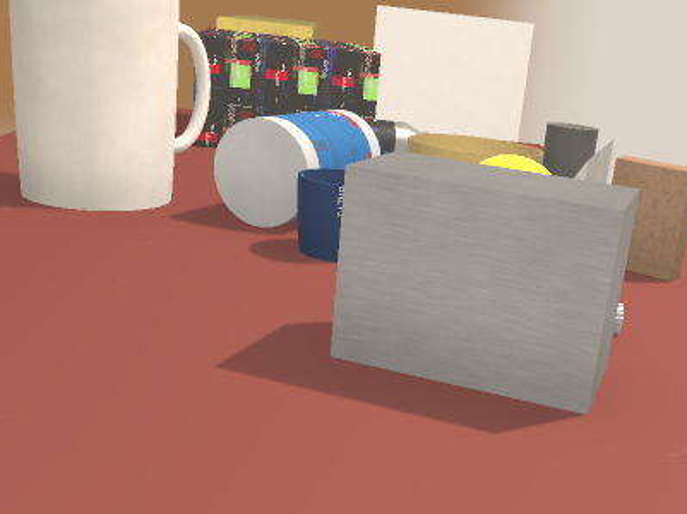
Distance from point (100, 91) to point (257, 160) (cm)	9.9 cm
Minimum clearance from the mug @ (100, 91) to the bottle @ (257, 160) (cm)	3.9 cm
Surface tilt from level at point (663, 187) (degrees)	90°
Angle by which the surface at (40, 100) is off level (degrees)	89°
